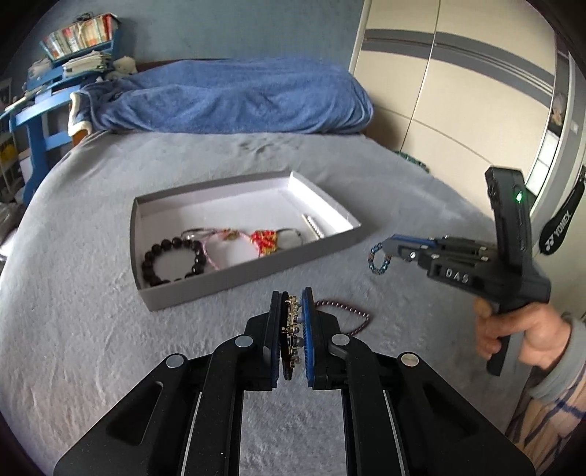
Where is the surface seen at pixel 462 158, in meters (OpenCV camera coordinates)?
(1.001, -0.496, 0.992)

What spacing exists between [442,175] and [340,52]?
136.5 cm

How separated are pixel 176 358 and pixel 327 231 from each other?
298 millimetres

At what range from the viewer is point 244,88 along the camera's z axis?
780 millimetres

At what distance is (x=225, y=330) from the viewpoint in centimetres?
19.6

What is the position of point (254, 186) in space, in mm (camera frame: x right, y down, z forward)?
(-69, -100, 390)

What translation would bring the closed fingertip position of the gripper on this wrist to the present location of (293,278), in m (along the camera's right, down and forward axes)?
(0.001, 0.007, 0.132)

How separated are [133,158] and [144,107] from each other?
0.365 m

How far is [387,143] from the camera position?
58.70 inches

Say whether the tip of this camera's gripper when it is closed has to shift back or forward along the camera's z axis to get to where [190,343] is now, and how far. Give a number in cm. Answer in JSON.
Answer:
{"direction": "forward", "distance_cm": 4.7}

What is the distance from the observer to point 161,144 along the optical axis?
56.2 cm

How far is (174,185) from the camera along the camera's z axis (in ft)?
1.257

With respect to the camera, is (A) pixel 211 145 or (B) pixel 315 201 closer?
(B) pixel 315 201

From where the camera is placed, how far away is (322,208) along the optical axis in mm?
370

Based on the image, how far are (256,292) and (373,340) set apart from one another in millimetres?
135

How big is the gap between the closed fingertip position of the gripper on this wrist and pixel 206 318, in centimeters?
11.7

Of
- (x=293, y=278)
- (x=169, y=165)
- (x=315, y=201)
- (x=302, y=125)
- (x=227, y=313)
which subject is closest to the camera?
(x=227, y=313)

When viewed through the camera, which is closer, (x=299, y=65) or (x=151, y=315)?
(x=151, y=315)

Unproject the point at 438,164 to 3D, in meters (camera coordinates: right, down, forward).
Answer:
(0.925, -0.497, 1.156)

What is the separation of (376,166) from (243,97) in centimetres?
58.4

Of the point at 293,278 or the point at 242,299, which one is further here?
the point at 293,278

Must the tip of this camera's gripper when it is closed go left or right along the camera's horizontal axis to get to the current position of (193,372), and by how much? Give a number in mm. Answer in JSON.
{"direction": "left", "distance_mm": 36}

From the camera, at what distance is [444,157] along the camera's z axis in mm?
1103

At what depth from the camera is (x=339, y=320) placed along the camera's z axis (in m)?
0.227

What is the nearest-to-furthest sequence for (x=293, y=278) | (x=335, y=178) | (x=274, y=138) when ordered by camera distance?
(x=293, y=278)
(x=335, y=178)
(x=274, y=138)

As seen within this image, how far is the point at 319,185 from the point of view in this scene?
477 mm

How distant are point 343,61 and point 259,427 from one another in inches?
89.15
